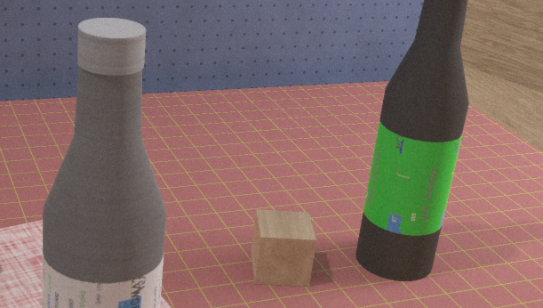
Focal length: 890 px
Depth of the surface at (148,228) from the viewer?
Roughly 0.419 m.

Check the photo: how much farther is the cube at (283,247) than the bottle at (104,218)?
Roughly 0.225 m.

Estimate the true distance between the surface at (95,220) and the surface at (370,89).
Roughly 0.676 m.

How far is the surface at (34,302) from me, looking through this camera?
Roughly 0.590 m.

